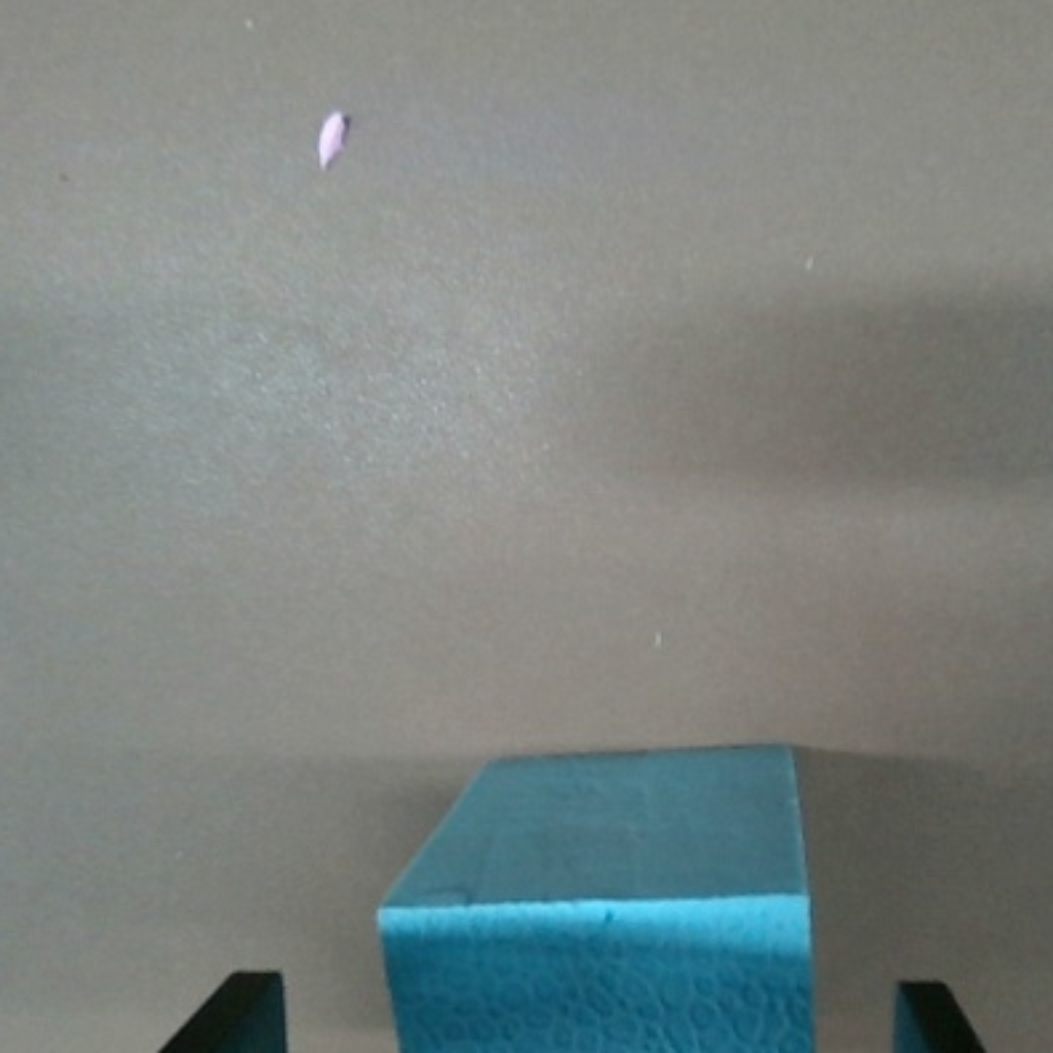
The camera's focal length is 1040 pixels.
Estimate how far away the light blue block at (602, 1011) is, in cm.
14.4
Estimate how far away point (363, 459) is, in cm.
18.9
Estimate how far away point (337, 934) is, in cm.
21.3
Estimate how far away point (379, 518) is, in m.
0.191
